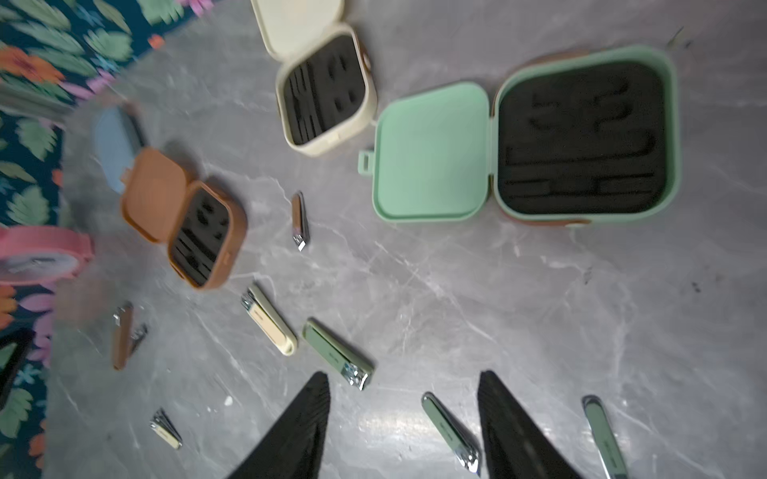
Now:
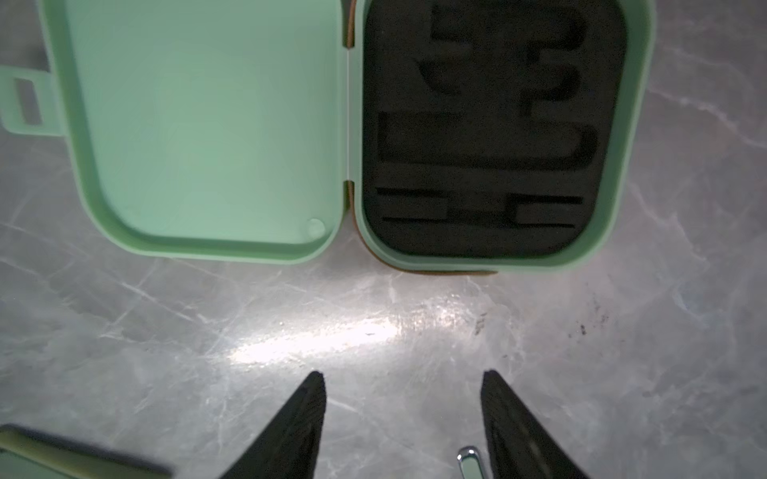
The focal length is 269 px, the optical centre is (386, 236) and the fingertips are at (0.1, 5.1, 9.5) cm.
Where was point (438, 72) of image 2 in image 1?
[540, 120]
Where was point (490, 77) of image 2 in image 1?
[571, 117]
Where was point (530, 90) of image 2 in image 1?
[600, 119]
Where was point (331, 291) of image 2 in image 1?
[477, 248]
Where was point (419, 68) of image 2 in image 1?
[528, 121]
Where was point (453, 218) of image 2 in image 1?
[555, 193]
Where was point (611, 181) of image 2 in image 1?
[671, 159]
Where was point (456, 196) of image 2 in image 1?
[556, 181]
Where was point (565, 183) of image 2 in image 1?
[636, 165]
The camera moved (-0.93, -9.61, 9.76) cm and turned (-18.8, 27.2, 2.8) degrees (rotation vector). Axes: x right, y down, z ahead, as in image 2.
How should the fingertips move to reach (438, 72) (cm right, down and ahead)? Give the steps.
Same point in image 1: (540, 120)
Lens distortion: small, but non-square pixels can throw off triangulation
Estimated depth ≈ 10.6 cm
Right of the camera ≈ 2.0 cm
Down from the camera ≈ -6.0 cm
From the fingertips = (right, down, depth) − fingertips = (2.0, -6.0, 10.6) − (0.1, 5.1, 9.5) = (1.9, -11.1, 1.1) cm
Is that point where the fingertips would close? no
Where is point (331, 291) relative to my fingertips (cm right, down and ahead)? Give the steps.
Same point in image 1: (477, 248)
Lens distortion: small
With the camera's turn undone = (477, 248) rotated by (18.8, -27.2, -2.8) degrees = (344, 156)
Disparity in y = 156 − 291 = -135 px
Pixels from centre = 156 − 236 = -80 px
Depth = (focal length × move down − pixels from centre × move ahead) / disparity = (269 × (-9.61) − (-80) × 9.76) / (-135) = (-2585.09 − (-780.8)) / (-135) = -1804.29 / (-135) = 13.4 cm
Right of the camera ≈ -2.8 cm
Down from the camera ≈ 2.6 cm
From the fingertips = (right, down, depth) − fingertips = (-2.8, 2.6, 13.4) − (0.1, 5.1, 9.5) = (-2.9, -2.5, 3.9) cm
Is that point where the fingertips would close? no
